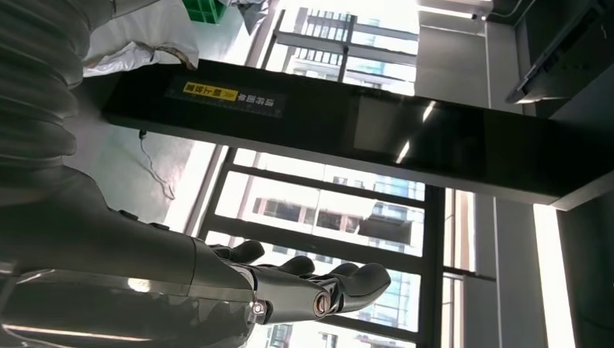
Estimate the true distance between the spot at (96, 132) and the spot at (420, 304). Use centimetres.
317.4 centimetres
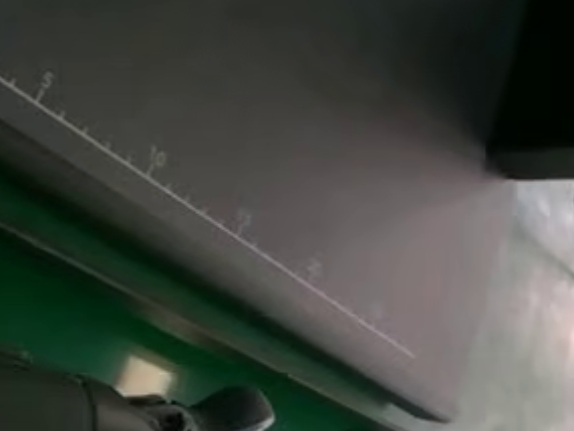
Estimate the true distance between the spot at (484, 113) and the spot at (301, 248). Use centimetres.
17.1 centimetres
